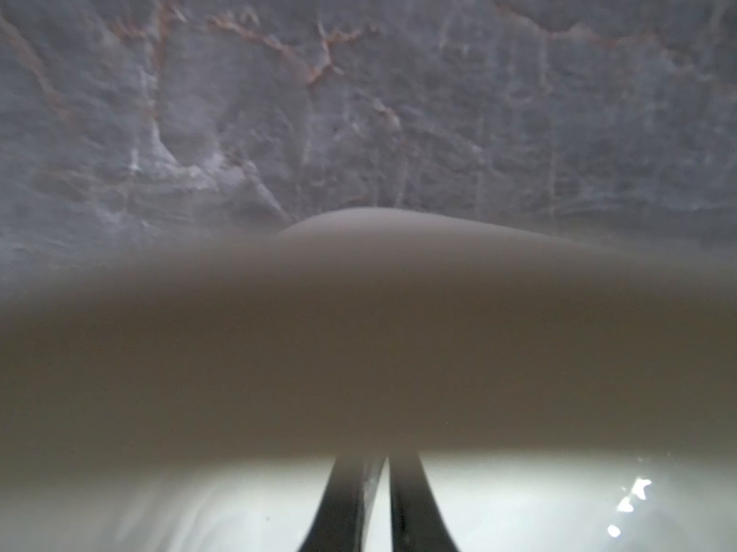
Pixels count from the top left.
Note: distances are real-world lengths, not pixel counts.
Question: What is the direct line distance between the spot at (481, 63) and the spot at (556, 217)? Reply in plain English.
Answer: Best guess: 37 mm.

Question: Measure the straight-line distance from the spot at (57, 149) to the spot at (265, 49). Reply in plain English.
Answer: Close to 50 mm.

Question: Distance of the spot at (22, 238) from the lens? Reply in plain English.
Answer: Estimated at 74 mm.

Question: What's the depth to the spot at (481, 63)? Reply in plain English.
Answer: The camera is 62 mm from the spot at (481, 63).

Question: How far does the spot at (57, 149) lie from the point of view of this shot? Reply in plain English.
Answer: I'd say 67 mm.

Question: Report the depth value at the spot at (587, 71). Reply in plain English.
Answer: That's 62 mm.

